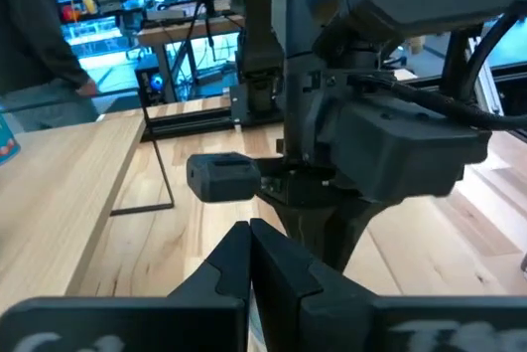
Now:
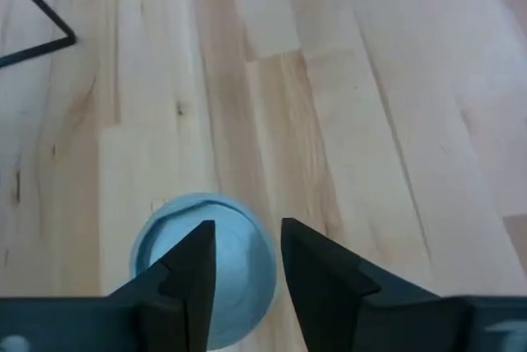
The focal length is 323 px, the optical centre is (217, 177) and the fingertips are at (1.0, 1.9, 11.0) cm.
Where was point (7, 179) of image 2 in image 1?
[106, 283]
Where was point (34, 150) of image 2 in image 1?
[132, 267]
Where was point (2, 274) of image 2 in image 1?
out of view
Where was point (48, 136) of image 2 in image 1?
[144, 259]
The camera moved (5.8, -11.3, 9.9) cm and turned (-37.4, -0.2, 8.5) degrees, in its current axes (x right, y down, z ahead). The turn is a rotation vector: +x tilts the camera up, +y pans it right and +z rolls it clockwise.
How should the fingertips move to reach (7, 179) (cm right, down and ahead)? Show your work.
Same point in image 1: (106, 283)
Lens distortion: small
Without the rotation = (106, 283) rotated by (37.4, 0.2, -8.5) degrees = (109, 81)
Parallax in x = 109 - 7 = 102 px
Pixels from centre = 109 - 217 = -108 px
Depth = (focal length · move right - pixels from centre · move ahead) / parallax = (323 · 5.8 - (-108) · 9.9) / 102 = (1873.4 - (-1069.2)) / 102 = 2942.6 / 102 = 28.8 cm
Right of the camera ≈ -19.0 cm
Down from the camera ≈ 0.2 cm
Offset = (right, down, depth) - fingertips = (-19.0, 0.2, 28.8) - (1.0, 1.9, 11.0) = (-20.0, -1.7, 17.8) cm
Would closing now pinch that exact spot? no
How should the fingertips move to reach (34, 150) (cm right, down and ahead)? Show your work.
Same point in image 1: (132, 267)
Lens distortion: small
Without the rotation = (132, 267) rotated by (37.4, 0.2, -8.5) degrees = (129, 61)
Parallax in x = 129 - 34 = 95 px
Pixels from centre = 129 - 217 = -88 px
Depth = (focal length · move right - pixels from centre · move ahead) / parallax = (323 · 5.8 - (-88) · 9.9) / 95 = (1873.4 - (-871.2)) / 95 = 2744.6 / 95 = 28.9 cm
Right of the camera ≈ -16.6 cm
Down from the camera ≈ -2.4 cm
Offset = (right, down, depth) - fingertips = (-16.6, -2.4, 28.9) - (1.0, 1.9, 11.0) = (-17.6, -4.3, 17.9) cm
Would closing now pinch that exact spot? no
